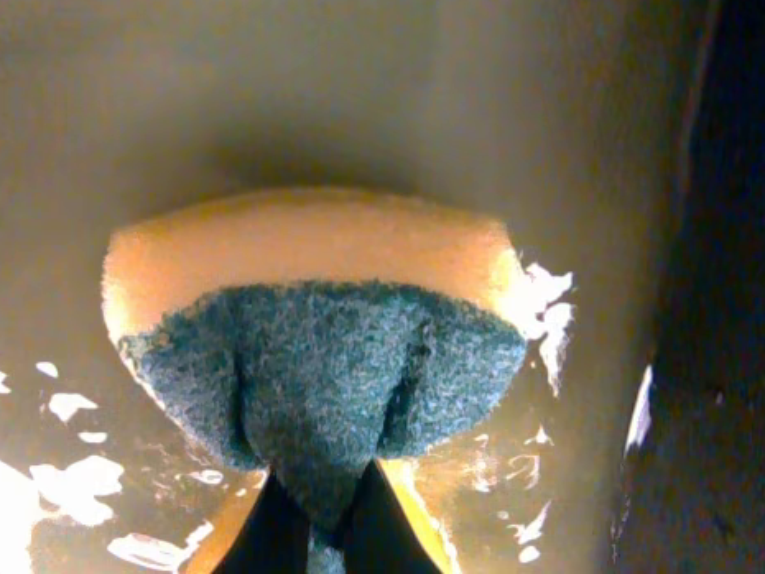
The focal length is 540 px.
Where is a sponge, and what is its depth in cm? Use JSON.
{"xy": [318, 341], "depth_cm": 7.1}
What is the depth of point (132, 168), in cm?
7.6
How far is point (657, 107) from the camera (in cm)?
7.3
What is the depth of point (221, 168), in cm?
7.6
